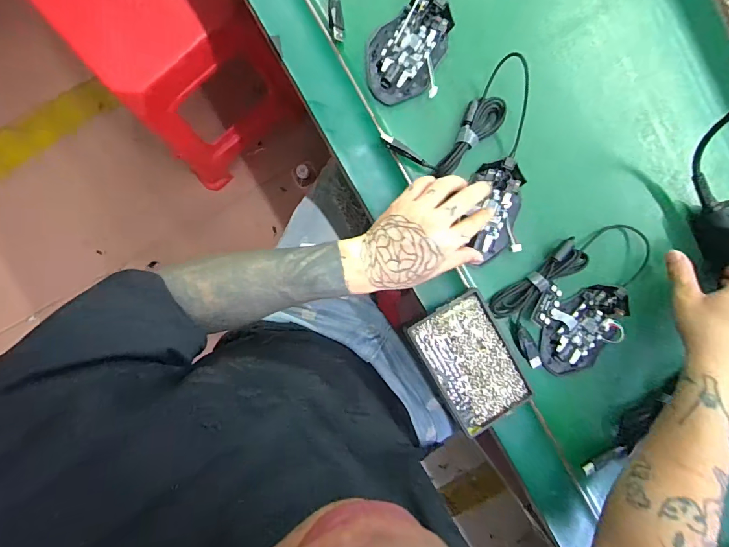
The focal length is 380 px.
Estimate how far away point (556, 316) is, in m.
0.412
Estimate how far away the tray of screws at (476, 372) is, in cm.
41.5
